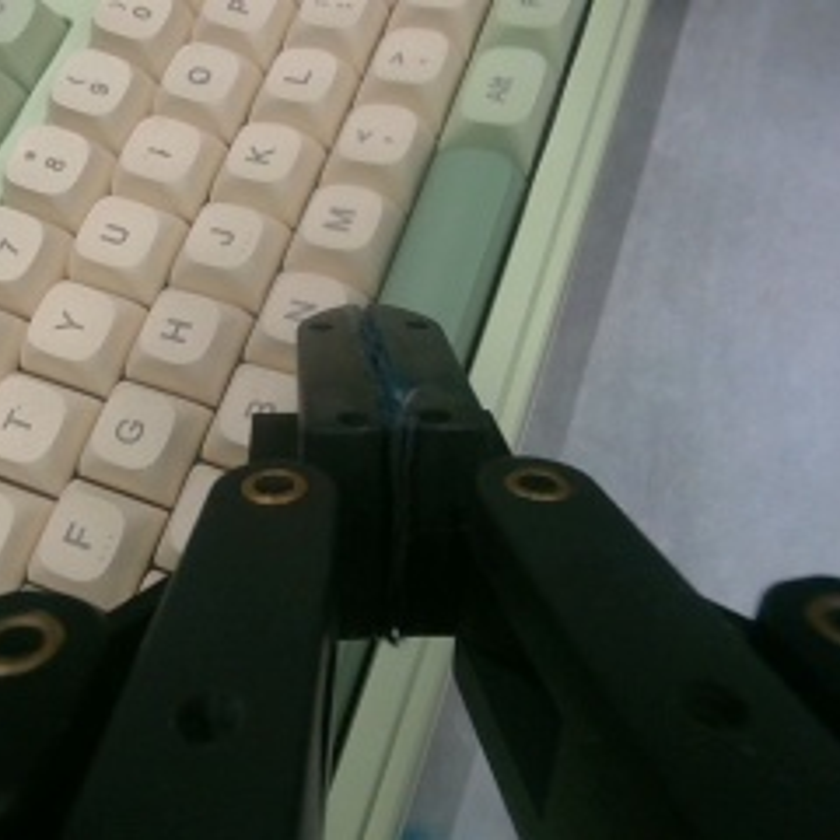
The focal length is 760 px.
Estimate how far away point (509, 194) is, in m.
0.13
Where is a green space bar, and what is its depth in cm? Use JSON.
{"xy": [446, 246], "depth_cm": 13.0}
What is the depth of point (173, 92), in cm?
14.6
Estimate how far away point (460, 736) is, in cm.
12.8
